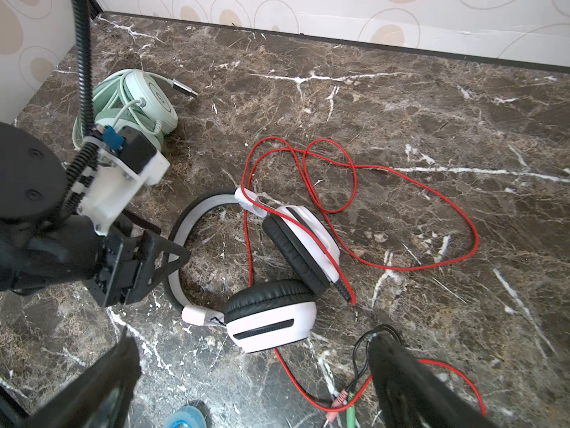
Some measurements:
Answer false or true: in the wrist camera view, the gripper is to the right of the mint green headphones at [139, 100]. True.
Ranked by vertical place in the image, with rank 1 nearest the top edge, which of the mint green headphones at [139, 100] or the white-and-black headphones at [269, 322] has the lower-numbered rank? The mint green headphones.
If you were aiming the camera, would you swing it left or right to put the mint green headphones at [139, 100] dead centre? Left.
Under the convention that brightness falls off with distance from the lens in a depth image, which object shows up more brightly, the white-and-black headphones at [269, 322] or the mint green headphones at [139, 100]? The white-and-black headphones.
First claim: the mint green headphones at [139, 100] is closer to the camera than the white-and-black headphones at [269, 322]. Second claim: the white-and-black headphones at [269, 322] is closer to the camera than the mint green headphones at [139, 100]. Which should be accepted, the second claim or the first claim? The second claim.
